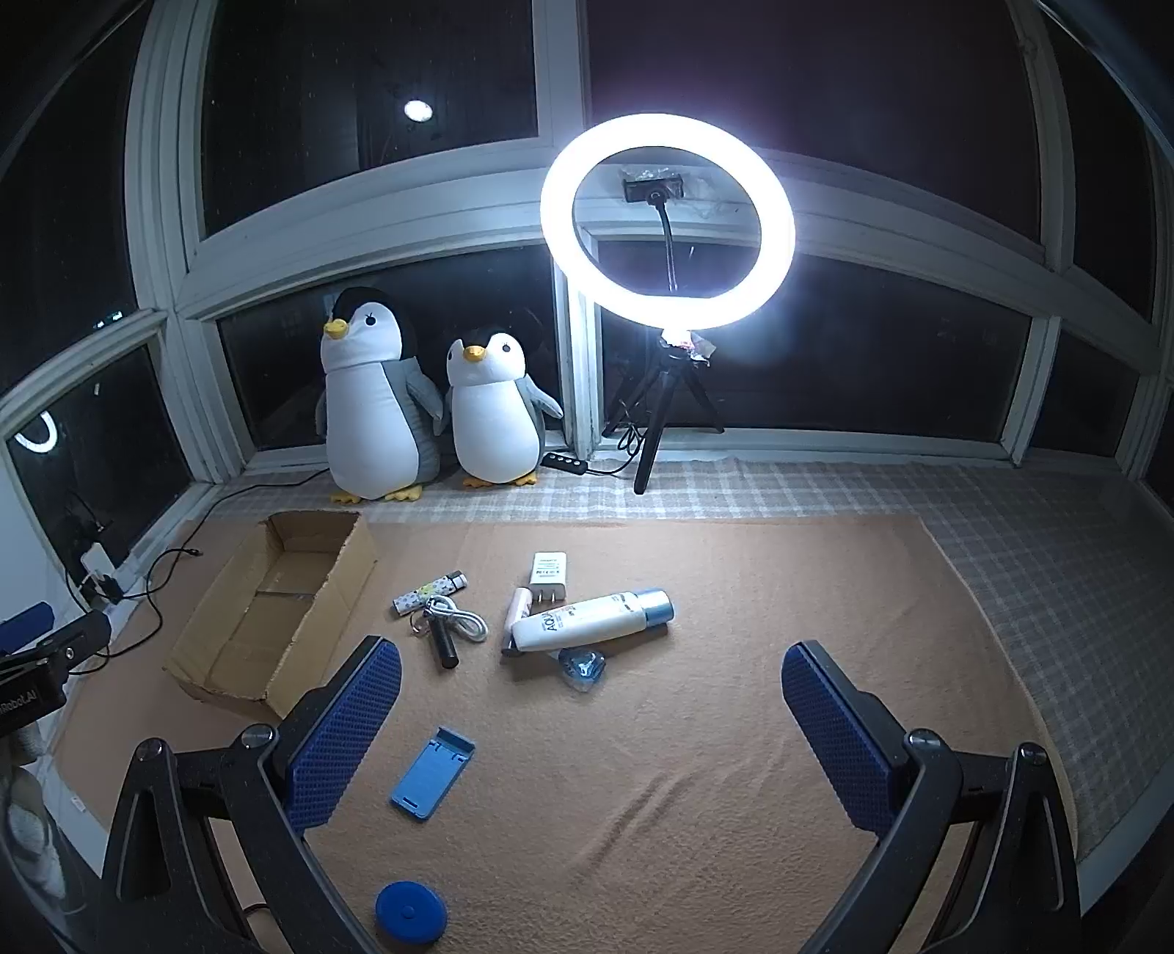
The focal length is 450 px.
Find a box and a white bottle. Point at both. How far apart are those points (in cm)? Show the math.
Box: at (263, 634), depth: about 39.6 cm
White bottle: at (621, 614), depth: about 39.0 cm
Gap across the image: about 39.6 cm
Depth gap = 39.6 - 39.0 = 0.6 cm
Distance = sqrt(gap across the image^2 + depth gap^2) = sqrt(39.6^2 + 0.6^2) = 39.6 cm
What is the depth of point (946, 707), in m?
0.29
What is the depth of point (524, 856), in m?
0.24
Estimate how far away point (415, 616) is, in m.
0.43
